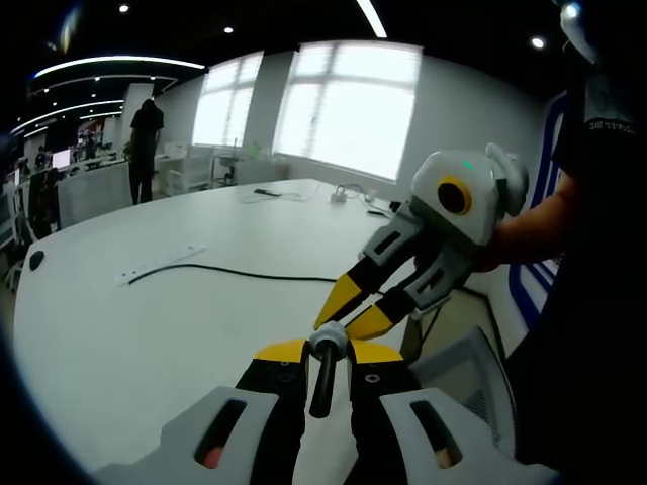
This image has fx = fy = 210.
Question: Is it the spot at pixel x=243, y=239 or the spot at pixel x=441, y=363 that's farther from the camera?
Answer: spot at pixel x=243, y=239

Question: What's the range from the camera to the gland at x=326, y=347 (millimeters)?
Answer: 111

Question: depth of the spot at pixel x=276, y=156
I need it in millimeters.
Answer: 2853

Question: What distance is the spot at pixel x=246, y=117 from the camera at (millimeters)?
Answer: 2921

